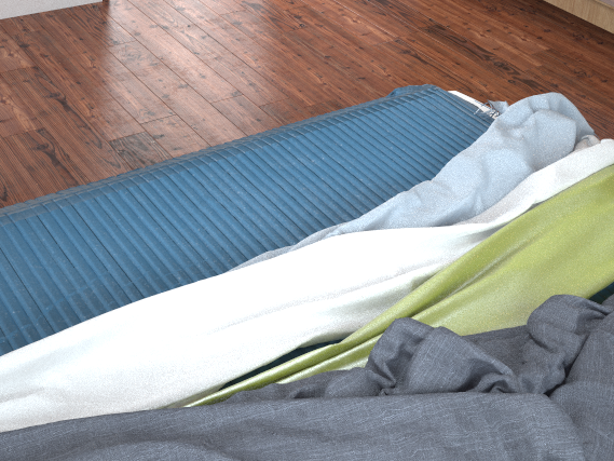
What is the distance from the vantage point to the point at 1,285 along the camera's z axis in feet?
6.40

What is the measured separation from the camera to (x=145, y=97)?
10.5ft

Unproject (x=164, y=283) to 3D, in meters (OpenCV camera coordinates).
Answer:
(-0.29, 0.10, 1.99)

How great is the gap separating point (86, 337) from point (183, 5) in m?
2.40

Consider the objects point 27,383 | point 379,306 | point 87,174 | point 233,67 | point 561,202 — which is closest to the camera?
point 27,383

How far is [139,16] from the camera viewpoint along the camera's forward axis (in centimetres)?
372

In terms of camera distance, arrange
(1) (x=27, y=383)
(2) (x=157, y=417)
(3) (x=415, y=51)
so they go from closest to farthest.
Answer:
(2) (x=157, y=417), (1) (x=27, y=383), (3) (x=415, y=51)

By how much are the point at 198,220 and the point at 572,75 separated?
78.6 inches

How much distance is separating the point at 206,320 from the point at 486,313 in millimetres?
537

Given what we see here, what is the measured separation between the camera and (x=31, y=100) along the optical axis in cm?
313

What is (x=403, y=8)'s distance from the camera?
158 inches

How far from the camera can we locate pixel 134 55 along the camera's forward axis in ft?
11.3

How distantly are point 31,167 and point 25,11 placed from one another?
43.5 inches

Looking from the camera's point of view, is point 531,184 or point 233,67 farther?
point 233,67

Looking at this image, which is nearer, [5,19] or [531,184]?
[531,184]

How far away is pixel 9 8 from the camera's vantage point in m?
3.60

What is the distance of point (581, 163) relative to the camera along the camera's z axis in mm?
2290

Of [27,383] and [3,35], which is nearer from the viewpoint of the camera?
[27,383]

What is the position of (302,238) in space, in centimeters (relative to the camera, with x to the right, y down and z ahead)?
(-1, 1, 214)

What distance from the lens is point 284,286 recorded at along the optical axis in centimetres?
194

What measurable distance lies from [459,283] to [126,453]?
0.79 m

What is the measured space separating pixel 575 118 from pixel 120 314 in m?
1.45

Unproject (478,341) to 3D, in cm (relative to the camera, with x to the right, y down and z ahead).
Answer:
(31, 19, 175)
